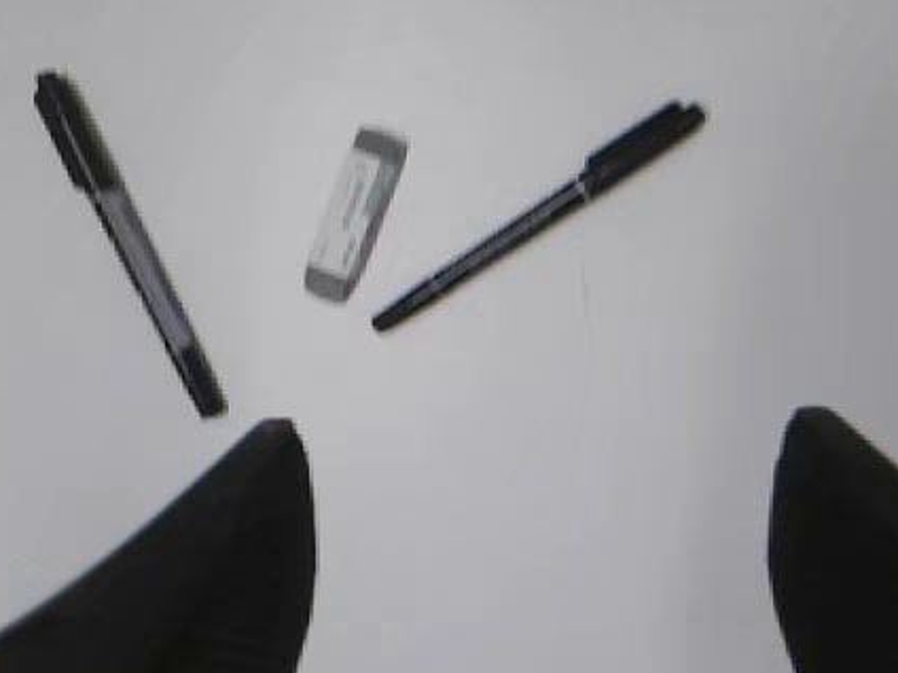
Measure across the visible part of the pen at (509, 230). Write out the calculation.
Physical span ≈ 13.5 cm
Endpoints: (372, 321), (698, 107)
Span in pixels = √((698 − 372)² + (321 − 107)²) = 390 px
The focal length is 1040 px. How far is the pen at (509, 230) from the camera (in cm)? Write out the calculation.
Depth = focal length × physical span ÷ span in pixels = 1040 × 13.5 ÷ 390 = 36.0 cm
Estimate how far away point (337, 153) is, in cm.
36.8
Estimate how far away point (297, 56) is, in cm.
36.7
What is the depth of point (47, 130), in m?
0.369
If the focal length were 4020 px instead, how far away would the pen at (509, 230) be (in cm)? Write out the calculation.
Depth = focal length × physical span ÷ span in pixels = 4020 × 13.5 ÷ 390 = 139.2 cm
